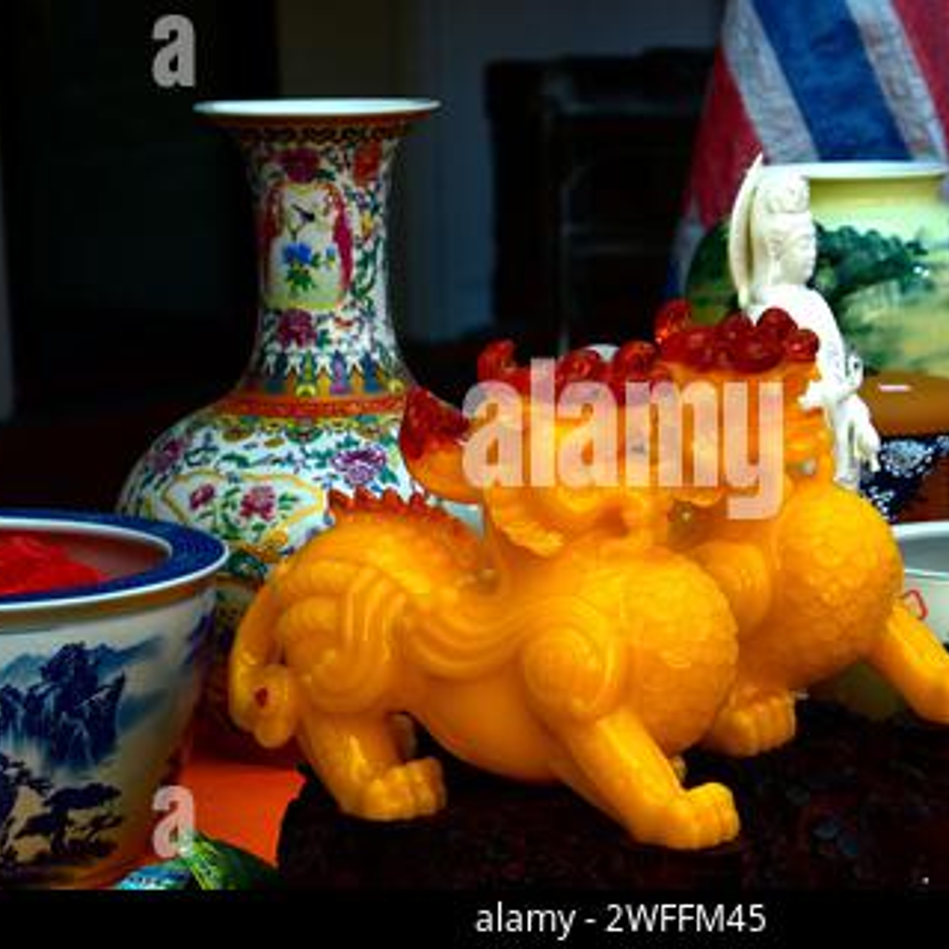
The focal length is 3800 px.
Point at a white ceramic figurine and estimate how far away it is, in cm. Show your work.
Location: (787, 289)
Opposite edges: (748, 170), (858, 484)
Size in pixels = sqrt((858 - 748)^2 + (484 - 170)^2) = 333 px
True size ≈ 17.4 cm
Distance = focal length * true size / size in pixels = 3800 * 17.4 / 333 = 198.6 cm
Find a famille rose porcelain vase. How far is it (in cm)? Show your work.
Location: (298, 345)
Opposite edges: (220, 707), (351, 102)
Size in pixels = sqrt((351 - 220)^2 + (707 - 102)^2) = 619 px
True size ≈ 33.8 cm
Distance = focal length * true size / size in pixels = 3800 * 33.8 / 619 = 207.5 cm
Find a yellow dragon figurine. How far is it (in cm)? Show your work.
Location: (585, 609)
Opposite edges: (229, 674), (900, 561)
Size in pixels = sqrt((900 - 229)^2 + (674 - 561)^2) = 680 px
True size ≈ 30.6 cm
Distance = focal length * true size / size in pixels = 3800 * 30.6 / 680 = 171.0 cm
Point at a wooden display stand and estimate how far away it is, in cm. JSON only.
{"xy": [778, 799], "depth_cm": 174.3}
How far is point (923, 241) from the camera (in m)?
2.370
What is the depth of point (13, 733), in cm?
176.2
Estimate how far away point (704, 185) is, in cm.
279.2
